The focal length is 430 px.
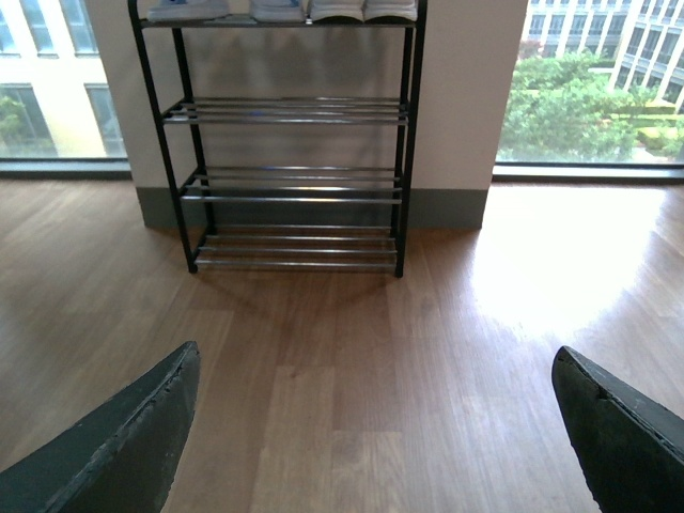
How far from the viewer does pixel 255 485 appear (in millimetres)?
596

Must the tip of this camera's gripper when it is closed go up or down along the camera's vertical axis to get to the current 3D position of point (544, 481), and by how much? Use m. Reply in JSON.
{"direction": "down", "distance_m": 0.289}

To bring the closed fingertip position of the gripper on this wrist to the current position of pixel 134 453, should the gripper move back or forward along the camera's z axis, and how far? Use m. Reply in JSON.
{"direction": "back", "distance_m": 0.028}

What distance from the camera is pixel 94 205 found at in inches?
52.88

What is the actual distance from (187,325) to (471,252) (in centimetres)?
71.8

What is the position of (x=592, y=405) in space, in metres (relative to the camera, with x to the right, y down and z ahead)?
(0.050, 0.029, 0.084)

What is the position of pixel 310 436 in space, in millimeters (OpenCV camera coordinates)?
(-50, 273, 661)

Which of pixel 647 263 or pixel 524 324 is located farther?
pixel 647 263

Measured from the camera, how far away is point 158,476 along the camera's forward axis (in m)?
0.081

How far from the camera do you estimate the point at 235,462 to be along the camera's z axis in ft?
2.056

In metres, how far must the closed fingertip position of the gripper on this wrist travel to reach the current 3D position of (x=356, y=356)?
0.720

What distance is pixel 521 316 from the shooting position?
0.896 meters

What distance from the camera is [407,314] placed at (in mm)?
901

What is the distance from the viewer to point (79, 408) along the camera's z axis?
69.8 cm

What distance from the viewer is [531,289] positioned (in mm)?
976

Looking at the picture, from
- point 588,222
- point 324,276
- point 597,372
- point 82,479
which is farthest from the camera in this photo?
point 588,222

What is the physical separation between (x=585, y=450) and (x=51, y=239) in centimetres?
137.0

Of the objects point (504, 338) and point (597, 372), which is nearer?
point (597, 372)

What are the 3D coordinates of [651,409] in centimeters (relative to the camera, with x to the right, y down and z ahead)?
(5.6, 2.7, 7.6)

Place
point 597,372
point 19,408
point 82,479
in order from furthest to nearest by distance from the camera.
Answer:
1. point 19,408
2. point 597,372
3. point 82,479

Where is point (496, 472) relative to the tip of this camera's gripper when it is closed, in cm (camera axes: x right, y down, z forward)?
(21.5, 28.3, 51.0)

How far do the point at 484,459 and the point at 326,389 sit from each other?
0.273m

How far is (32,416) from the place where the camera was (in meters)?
0.686

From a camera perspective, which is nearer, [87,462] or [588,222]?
[87,462]

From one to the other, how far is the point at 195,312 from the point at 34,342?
0.303 meters

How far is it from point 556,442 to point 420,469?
21.8cm

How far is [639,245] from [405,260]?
648 millimetres
